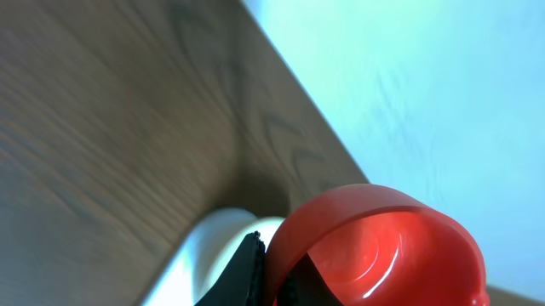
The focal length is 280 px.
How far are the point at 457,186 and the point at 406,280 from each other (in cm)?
53.4

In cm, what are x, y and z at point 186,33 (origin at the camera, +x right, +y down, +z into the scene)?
(-11.3, -15.5, 35.4)

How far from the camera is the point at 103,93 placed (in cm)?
29.7

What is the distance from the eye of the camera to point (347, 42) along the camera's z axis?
370mm

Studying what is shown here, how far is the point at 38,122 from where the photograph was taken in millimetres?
263

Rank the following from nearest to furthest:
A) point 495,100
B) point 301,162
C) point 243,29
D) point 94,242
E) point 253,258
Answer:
point 253,258 < point 94,242 < point 495,100 < point 243,29 < point 301,162

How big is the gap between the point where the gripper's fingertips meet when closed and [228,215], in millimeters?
301

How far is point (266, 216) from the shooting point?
0.46 m

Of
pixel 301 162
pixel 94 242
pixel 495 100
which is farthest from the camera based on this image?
pixel 301 162

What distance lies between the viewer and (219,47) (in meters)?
0.39

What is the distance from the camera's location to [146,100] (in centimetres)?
32.7

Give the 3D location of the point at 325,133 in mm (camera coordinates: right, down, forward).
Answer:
(101, -39, 553)

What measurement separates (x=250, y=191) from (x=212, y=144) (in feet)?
0.33

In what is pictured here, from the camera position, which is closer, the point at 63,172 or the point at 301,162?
the point at 63,172

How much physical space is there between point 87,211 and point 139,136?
0.10m

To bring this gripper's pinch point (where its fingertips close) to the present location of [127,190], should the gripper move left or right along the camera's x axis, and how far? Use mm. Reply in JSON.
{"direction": "left", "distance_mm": 169}

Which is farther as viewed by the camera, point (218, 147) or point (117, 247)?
point (218, 147)

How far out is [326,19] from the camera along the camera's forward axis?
1.166 ft

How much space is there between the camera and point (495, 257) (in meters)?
0.73

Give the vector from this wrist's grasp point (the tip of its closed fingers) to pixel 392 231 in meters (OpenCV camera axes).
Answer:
(0.044, -0.005, 0.004)

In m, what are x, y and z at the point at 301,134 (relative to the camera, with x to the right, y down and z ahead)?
(0.049, -0.034, 0.507)

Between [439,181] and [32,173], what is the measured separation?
0.63 metres

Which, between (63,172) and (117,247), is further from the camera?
(117,247)

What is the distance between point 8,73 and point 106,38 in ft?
0.30

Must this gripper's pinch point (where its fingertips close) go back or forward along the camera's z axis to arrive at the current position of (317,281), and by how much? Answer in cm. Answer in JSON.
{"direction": "back", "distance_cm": 3.1}

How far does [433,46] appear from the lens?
12.57 inches

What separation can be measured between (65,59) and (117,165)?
11.7cm
